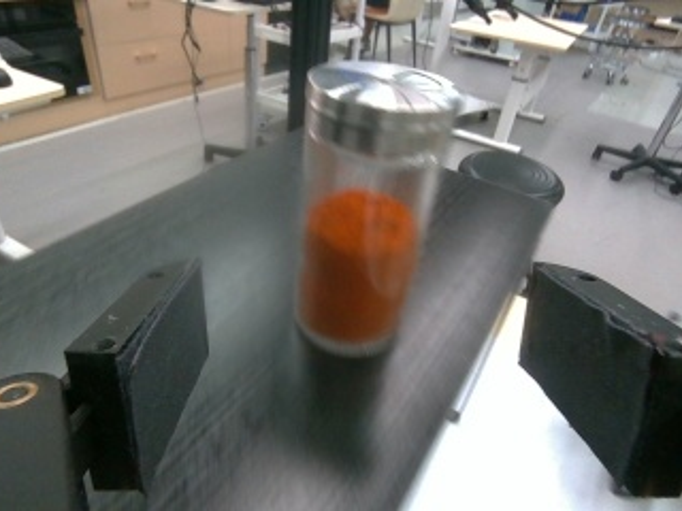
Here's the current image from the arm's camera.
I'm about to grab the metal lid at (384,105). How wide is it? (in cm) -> 4.3
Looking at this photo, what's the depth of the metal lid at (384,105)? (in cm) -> 13.1
